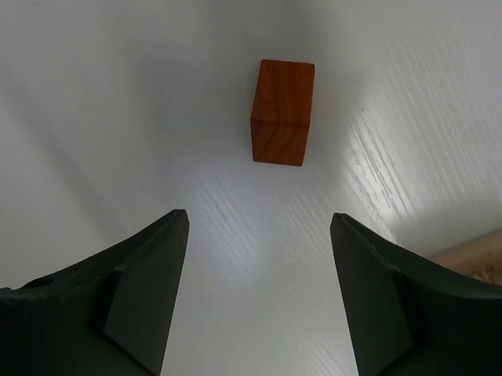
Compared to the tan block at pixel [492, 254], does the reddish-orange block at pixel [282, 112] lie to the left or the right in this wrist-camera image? Left
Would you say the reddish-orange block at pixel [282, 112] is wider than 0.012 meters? Yes
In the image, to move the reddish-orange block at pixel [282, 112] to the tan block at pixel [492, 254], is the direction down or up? Down
